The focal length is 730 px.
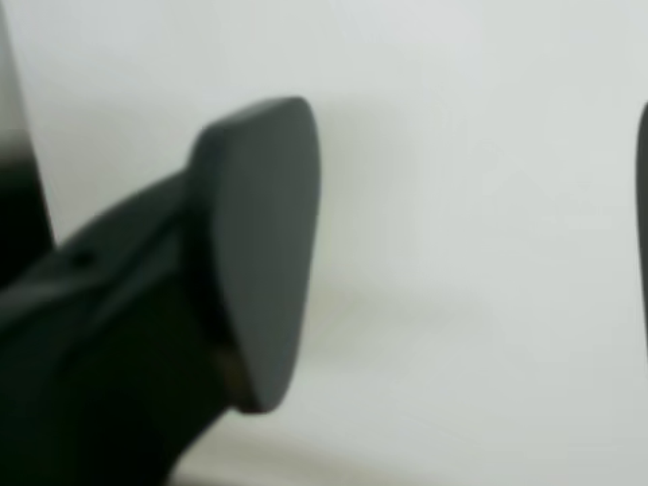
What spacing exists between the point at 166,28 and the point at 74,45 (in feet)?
0.20

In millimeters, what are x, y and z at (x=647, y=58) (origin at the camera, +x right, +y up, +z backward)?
(88, 51, -185)

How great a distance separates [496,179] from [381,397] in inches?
3.96

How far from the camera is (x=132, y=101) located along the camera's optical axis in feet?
1.10

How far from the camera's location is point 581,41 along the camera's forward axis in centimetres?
19.7

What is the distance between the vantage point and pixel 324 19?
258 millimetres

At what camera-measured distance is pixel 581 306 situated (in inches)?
8.58

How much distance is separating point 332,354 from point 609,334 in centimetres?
11.6

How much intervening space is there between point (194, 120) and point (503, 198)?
142 mm

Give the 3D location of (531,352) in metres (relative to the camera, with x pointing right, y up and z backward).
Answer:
(0.068, -0.036, -0.234)

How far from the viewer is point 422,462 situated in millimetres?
277

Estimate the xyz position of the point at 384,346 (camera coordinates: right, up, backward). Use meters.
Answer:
(0.023, -0.038, -0.275)

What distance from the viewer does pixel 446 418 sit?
265mm

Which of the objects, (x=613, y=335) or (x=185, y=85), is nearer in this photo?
(x=613, y=335)

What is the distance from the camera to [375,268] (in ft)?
0.88

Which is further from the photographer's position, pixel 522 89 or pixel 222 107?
pixel 222 107

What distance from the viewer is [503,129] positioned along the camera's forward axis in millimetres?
221

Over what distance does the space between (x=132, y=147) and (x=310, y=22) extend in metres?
0.12

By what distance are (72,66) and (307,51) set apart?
13.8cm

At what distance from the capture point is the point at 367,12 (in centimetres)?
24.5
